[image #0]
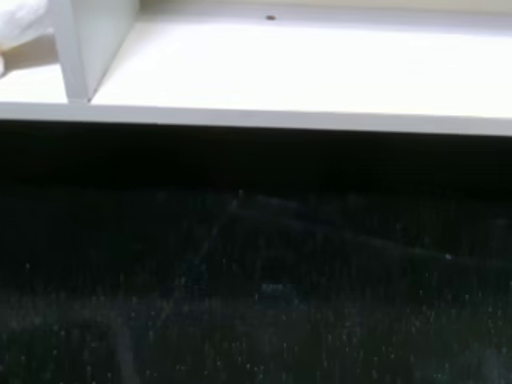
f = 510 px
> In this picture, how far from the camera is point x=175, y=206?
roughly 367 millimetres
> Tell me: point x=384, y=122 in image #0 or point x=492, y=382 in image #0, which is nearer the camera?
point x=492, y=382 in image #0
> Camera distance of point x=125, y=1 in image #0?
roughly 377 millimetres
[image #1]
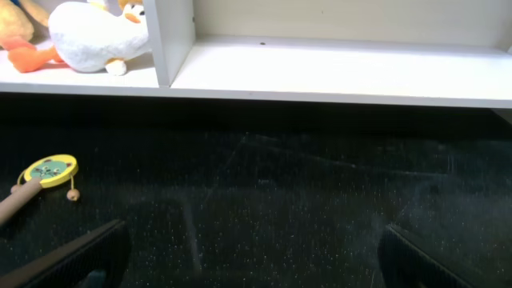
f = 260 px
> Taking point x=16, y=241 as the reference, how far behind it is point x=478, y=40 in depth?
roughly 201 millimetres
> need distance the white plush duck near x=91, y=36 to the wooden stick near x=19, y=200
roughly 183 millimetres
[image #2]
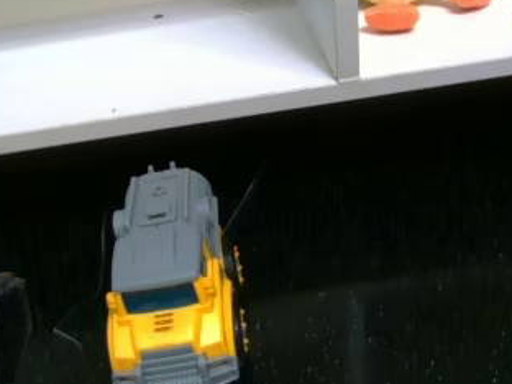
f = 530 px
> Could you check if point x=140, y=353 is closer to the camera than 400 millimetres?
yes
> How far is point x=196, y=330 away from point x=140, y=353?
roughly 25 millimetres
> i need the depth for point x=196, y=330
roughly 228 millimetres
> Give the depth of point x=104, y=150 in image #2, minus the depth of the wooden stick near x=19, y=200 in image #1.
188 millimetres
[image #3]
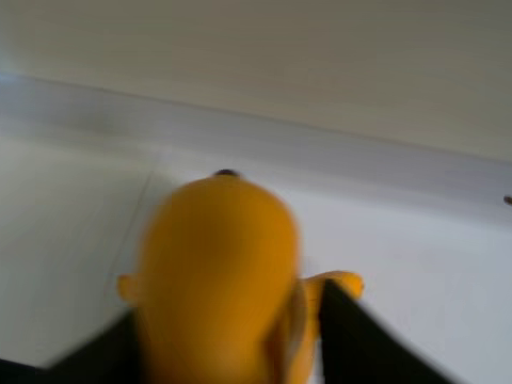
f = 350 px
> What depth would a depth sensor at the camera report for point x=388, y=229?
roughly 227 millimetres
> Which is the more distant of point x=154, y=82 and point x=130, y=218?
point x=154, y=82
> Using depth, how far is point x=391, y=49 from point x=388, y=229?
roughly 110 millimetres
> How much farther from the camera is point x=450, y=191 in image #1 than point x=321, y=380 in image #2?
51 millimetres
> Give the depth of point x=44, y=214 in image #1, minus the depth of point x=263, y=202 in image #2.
-100 millimetres
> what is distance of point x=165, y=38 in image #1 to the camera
roughly 282 millimetres
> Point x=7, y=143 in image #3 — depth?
roughly 235 millimetres
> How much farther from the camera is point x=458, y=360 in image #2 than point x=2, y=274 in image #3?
67 millimetres
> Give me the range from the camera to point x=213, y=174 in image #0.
roughly 402 millimetres
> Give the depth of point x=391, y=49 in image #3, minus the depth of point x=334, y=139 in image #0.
-242 millimetres
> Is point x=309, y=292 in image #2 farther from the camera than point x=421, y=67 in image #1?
no
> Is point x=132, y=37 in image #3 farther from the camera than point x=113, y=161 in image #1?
no
